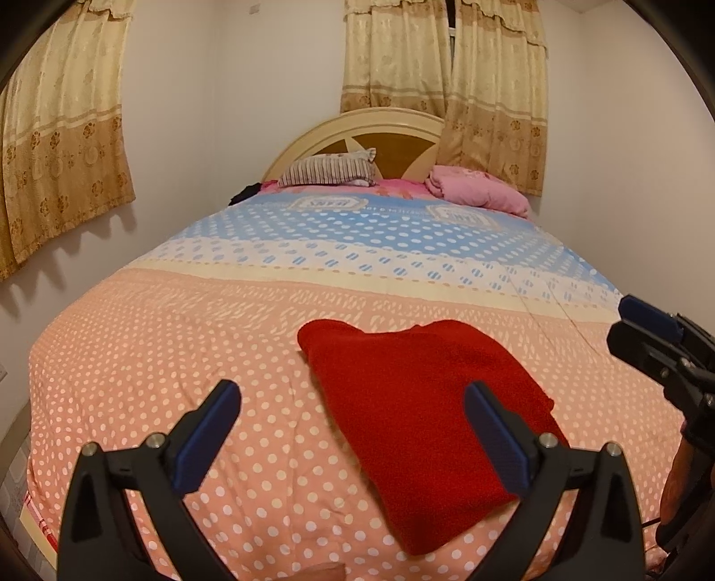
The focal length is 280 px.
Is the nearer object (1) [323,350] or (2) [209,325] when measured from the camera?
(1) [323,350]

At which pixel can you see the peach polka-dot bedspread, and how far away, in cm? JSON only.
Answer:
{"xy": [157, 358], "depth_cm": 32.3}

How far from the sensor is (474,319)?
425 mm

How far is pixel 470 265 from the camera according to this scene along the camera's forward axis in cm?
62.3

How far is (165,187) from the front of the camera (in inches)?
56.35

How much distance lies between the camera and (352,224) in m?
0.850

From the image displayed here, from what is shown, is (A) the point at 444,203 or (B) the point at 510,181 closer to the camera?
(A) the point at 444,203

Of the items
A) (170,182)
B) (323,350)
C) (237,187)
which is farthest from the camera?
(237,187)

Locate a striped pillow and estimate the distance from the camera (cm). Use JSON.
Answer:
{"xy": [331, 172], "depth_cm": 152.9}

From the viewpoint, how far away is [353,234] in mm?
767

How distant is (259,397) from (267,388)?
1.7cm

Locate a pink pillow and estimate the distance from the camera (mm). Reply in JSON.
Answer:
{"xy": [478, 190], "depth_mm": 1256}

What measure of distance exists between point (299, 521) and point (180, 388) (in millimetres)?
217

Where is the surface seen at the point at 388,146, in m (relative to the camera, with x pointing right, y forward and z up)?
(0.267, 1.628, 1.085)

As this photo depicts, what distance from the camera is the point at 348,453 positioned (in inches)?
9.40

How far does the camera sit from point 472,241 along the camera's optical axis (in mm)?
785

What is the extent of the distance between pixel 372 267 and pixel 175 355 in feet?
1.373

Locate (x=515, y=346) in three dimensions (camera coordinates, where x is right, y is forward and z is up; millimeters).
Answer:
(253, 359, -62)

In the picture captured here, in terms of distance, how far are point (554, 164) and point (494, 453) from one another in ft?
7.589

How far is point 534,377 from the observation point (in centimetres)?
30.0
